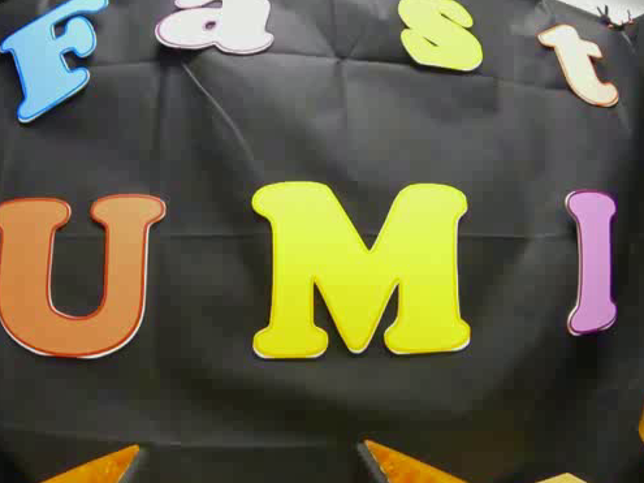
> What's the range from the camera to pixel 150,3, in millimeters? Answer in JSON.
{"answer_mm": 678}
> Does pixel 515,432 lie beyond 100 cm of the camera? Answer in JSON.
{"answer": false}
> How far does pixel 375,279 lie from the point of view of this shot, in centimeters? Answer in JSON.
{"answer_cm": 61.2}
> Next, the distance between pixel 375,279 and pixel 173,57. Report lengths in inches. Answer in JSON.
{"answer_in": 22.1}
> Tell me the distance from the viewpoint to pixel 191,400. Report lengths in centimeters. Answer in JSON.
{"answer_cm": 53.8}
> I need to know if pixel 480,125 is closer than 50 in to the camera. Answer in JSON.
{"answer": true}
